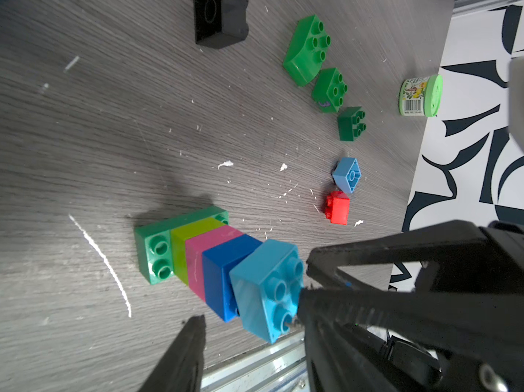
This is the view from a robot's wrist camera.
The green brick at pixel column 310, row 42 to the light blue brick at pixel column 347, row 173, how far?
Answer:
Around 15.3 cm.
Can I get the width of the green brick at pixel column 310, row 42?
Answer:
Looks like 3.6 cm.
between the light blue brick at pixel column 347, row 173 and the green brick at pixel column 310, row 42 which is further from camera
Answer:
Probably the light blue brick.
